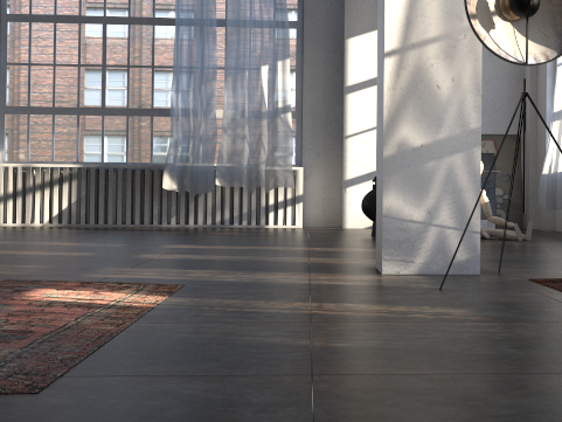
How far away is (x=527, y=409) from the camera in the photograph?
2.22 meters

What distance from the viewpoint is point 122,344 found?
326 cm

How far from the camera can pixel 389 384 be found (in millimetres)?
2543

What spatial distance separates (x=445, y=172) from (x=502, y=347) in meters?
3.03

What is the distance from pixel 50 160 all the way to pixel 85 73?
4.37ft

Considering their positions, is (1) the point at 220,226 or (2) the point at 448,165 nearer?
(2) the point at 448,165

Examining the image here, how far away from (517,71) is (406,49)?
9.31 metres

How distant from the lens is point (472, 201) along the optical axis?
6078mm

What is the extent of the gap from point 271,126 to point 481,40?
918 centimetres

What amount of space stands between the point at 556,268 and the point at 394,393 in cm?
445

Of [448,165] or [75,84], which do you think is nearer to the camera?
[448,165]

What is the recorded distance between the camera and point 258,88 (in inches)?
579

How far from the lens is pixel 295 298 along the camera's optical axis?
4655mm

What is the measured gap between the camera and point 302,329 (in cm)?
360

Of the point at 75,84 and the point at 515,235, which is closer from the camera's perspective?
the point at 515,235

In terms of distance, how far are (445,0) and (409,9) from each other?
225 mm

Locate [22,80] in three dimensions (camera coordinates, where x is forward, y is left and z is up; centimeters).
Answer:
(1506, 361, 185)

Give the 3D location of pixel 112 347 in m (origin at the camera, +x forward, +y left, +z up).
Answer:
(3.19, 0.50, -0.41)

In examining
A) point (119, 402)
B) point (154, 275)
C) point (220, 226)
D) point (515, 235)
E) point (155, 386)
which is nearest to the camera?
point (119, 402)

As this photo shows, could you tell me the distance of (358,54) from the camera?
47.8ft

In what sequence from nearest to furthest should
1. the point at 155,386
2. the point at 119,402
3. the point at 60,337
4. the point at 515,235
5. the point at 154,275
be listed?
the point at 119,402, the point at 155,386, the point at 60,337, the point at 154,275, the point at 515,235

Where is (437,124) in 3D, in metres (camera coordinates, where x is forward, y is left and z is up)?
(6.08, -0.93, 0.51)

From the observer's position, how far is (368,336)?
11.2ft
